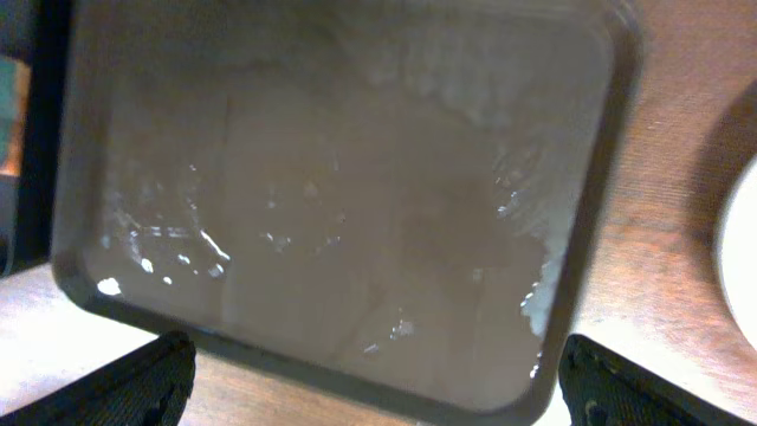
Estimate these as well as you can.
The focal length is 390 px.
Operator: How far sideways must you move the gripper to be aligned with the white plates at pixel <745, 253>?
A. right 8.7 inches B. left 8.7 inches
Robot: A
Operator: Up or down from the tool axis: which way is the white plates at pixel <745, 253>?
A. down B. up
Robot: A
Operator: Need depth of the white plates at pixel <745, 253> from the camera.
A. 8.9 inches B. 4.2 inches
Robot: A
